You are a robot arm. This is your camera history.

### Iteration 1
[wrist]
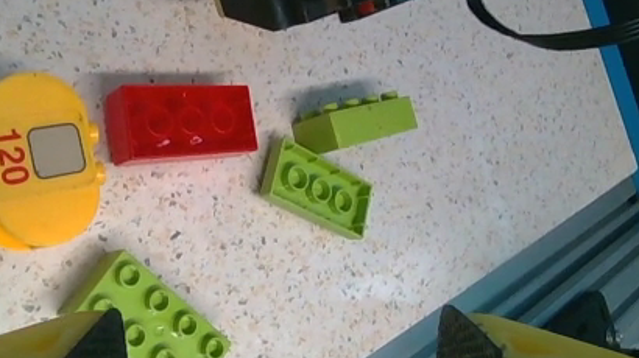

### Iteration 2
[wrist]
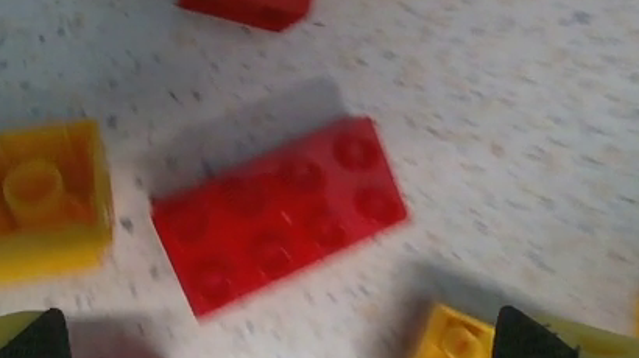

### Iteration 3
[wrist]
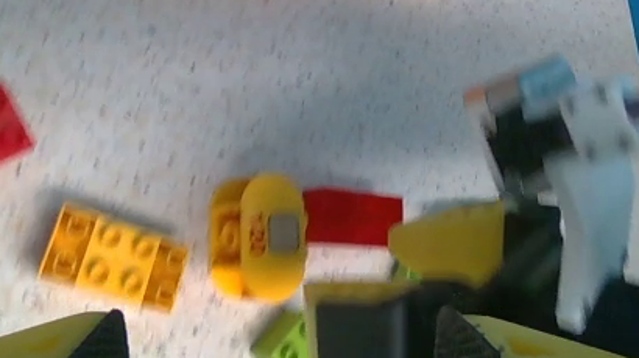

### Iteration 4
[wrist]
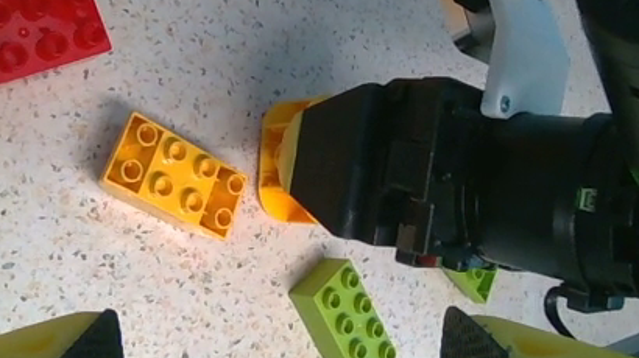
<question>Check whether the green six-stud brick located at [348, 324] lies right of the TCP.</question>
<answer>Yes.</answer>
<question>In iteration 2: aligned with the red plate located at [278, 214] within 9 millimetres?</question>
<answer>No.</answer>
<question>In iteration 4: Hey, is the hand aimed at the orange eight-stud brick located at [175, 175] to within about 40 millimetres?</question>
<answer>No.</answer>
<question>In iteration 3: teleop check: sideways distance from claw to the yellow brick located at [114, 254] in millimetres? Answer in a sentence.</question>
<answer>The TCP must translate sideways to align with the yellow brick located at [114, 254], by 73 millimetres to the left.</answer>
